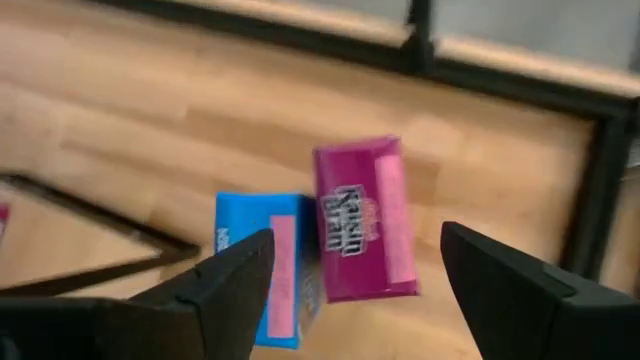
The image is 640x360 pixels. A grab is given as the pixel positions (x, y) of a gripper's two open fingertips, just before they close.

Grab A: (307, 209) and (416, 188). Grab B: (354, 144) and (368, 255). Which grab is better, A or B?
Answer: A

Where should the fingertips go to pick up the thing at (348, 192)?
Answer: [[305, 224], [423, 212]]

